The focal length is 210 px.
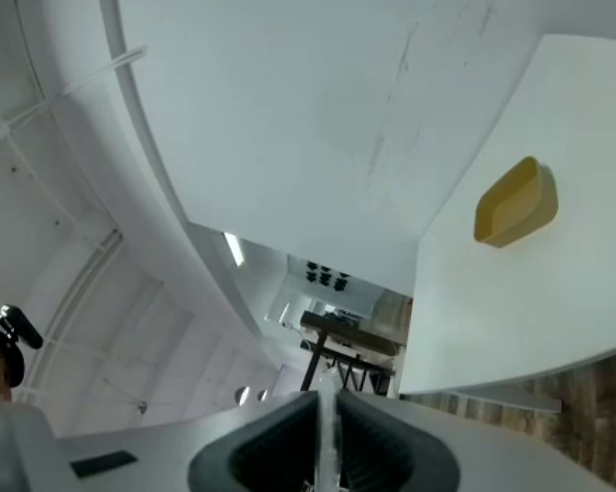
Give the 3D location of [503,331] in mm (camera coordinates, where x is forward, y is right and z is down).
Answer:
(236, 305, 120)

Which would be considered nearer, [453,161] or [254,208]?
[453,161]

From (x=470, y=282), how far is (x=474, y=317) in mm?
90

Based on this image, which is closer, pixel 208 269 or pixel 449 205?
pixel 449 205

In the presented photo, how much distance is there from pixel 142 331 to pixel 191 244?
2751 mm

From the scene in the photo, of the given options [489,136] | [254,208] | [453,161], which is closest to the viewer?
[489,136]

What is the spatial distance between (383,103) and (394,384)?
242.4cm

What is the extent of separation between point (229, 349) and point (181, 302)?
94.52 inches

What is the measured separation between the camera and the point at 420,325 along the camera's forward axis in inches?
21.43

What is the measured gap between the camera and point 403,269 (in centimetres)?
99.7

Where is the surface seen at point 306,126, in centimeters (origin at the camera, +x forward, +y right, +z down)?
(69.4, -0.9, -40.2)

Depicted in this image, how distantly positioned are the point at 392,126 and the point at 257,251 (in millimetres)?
4328

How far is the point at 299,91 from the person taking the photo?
614 mm

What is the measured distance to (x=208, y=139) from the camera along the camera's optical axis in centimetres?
87.4

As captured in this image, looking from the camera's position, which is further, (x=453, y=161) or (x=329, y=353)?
(x=329, y=353)

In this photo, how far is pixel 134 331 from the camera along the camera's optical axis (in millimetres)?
2794

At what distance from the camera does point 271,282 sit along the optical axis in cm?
546.2

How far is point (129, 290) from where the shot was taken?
8.886 ft

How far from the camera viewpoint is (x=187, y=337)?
3.97 metres

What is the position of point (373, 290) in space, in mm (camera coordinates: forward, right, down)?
(4818, 1574, 1044)

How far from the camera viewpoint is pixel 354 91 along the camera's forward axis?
558 mm

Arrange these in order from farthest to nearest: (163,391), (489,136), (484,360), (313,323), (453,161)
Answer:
(163,391) > (313,323) > (453,161) > (489,136) > (484,360)

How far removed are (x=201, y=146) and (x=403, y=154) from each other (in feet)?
2.77
